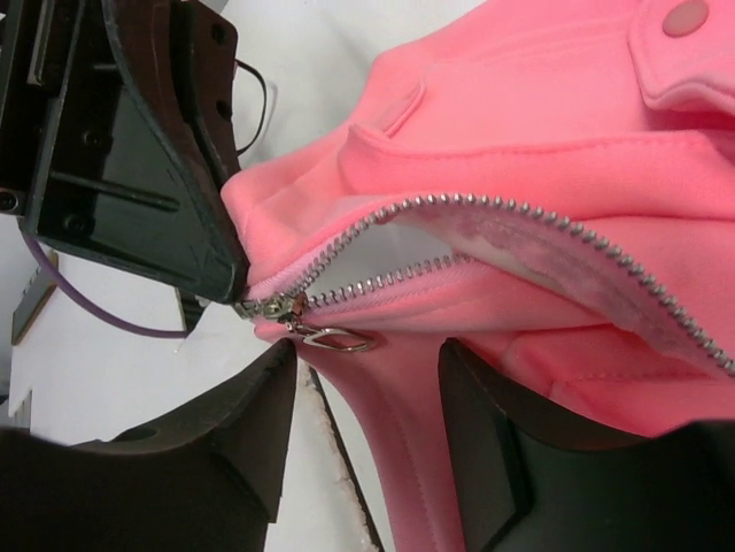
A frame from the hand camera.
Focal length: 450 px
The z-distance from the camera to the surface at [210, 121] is 6.4 in.
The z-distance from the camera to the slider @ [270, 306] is 5.0 in.
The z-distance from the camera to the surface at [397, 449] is 6.0 in.
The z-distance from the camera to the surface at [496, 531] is 3.2 in.
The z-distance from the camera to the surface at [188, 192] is 5.4 in.
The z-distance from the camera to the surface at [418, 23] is 12.5 in.
